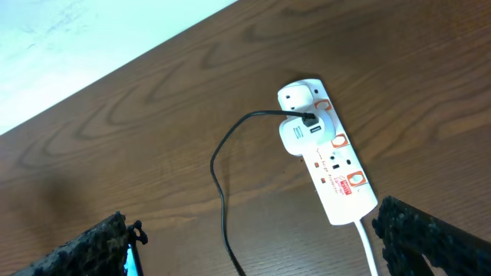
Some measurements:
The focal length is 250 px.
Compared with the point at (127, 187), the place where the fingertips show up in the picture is lower.
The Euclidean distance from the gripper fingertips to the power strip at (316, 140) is 24.7 cm.
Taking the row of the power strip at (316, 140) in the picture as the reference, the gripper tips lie below it.
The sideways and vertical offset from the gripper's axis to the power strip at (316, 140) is 9.3 cm to the right and 6.7 cm down.
